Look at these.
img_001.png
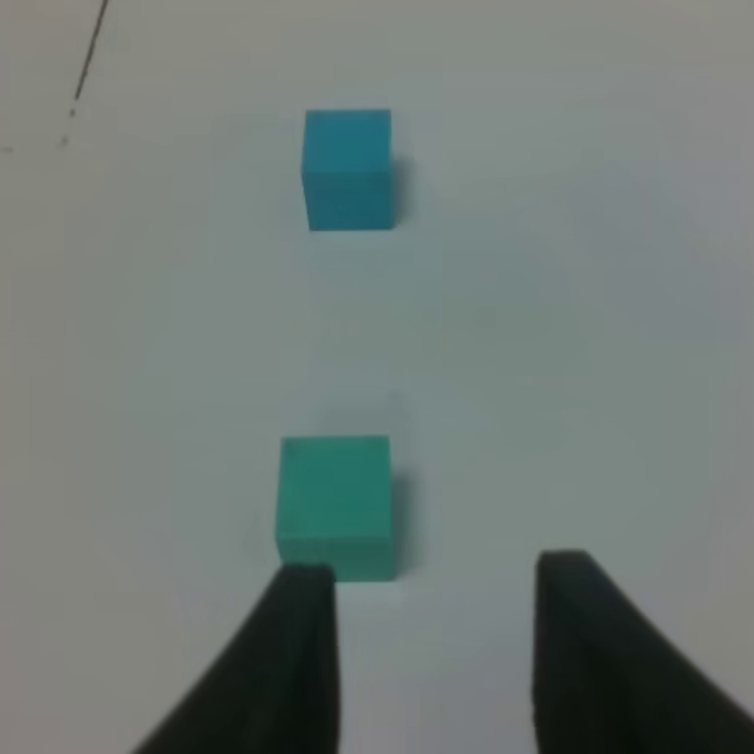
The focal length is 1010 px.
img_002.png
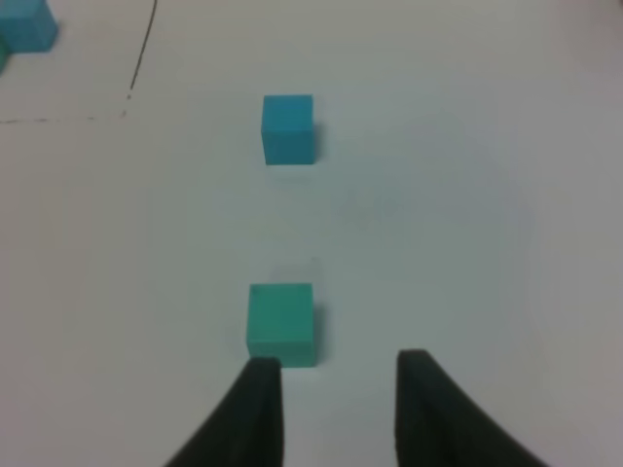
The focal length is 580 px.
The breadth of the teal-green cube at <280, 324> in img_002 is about 1.6 in.
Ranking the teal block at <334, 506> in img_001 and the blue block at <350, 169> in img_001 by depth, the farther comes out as the blue block.
